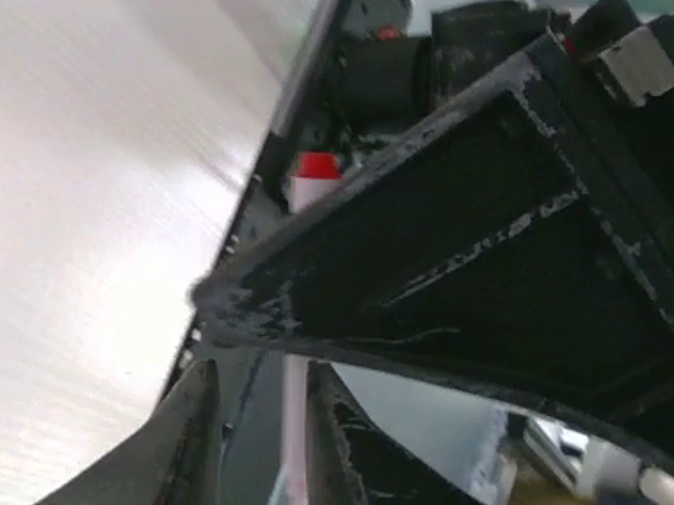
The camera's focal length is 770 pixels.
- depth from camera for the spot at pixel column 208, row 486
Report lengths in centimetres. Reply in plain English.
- Maybe 11.9 centimeters.
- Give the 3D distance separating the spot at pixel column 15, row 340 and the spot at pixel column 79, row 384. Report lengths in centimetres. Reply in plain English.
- ~4.3 centimeters
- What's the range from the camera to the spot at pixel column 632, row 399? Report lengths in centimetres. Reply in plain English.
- About 13.9 centimeters.
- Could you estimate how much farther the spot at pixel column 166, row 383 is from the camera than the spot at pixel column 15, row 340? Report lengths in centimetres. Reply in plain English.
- The spot at pixel column 166, row 383 is 8.0 centimeters farther back.
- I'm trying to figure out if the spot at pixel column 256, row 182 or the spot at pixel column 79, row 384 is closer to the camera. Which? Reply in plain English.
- The spot at pixel column 79, row 384.
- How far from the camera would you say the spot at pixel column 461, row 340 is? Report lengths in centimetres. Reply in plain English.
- Estimated at 14.8 centimeters.
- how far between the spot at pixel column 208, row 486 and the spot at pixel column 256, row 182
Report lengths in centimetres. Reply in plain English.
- They're about 34.0 centimeters apart.
